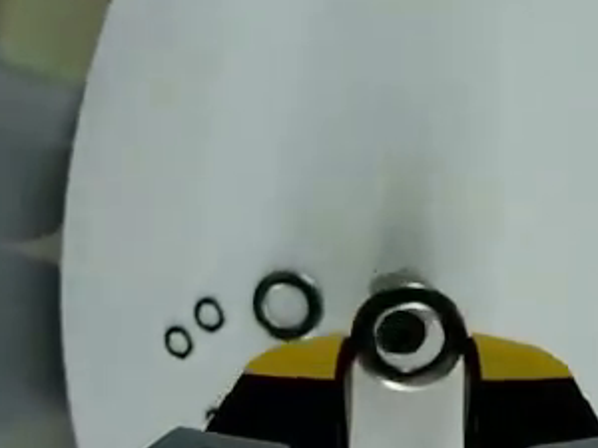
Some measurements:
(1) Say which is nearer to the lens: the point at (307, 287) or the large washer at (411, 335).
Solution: large washer at (411, 335)
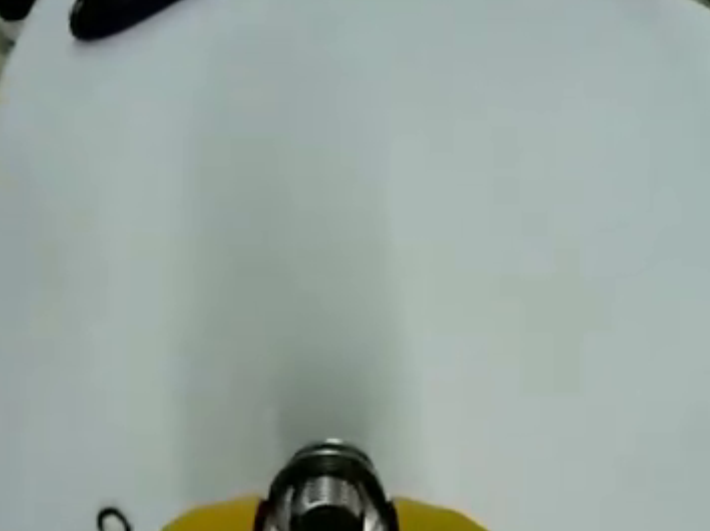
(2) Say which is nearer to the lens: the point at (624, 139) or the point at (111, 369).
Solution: point at (111, 369)
